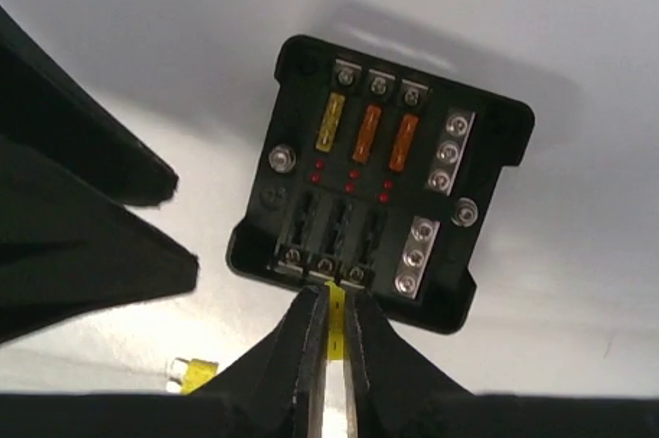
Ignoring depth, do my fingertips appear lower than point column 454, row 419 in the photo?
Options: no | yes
no

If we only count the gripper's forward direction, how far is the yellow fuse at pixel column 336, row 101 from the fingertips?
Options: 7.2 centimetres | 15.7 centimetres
7.2 centimetres

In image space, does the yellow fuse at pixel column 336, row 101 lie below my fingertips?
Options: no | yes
no

